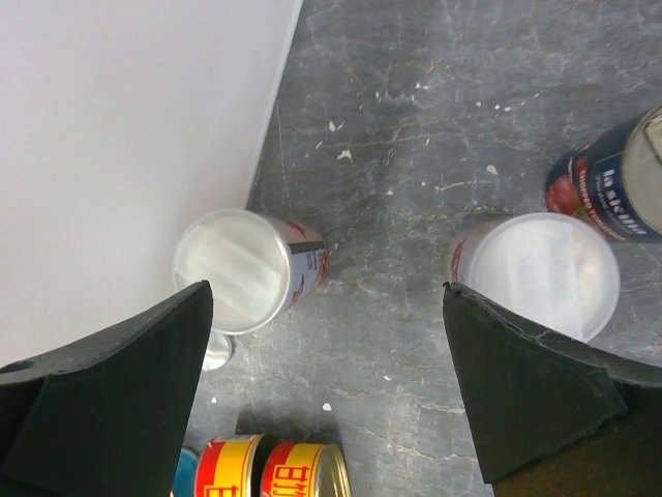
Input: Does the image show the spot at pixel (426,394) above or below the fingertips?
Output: Below
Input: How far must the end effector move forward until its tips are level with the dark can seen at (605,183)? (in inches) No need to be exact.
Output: ~3 in
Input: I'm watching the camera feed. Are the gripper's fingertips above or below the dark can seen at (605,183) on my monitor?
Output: Below
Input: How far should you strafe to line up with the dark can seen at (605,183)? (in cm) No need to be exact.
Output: Right by 15 cm
